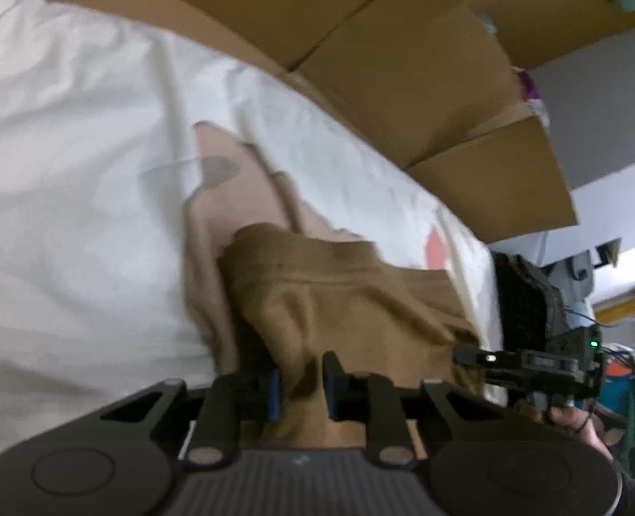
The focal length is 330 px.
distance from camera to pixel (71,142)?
11.5cm
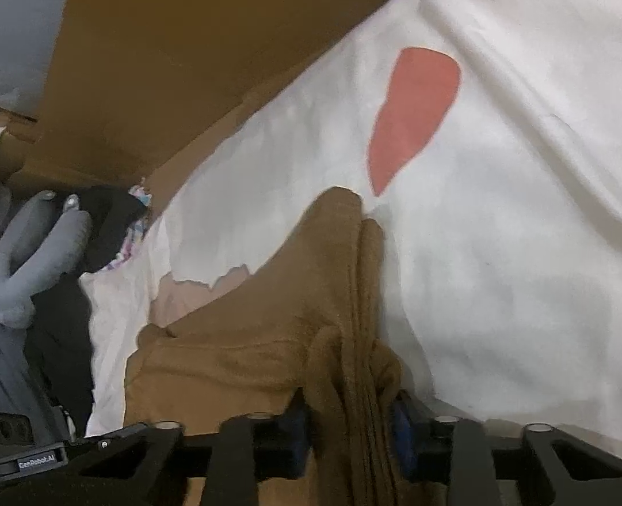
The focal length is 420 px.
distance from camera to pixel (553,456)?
6.5cm
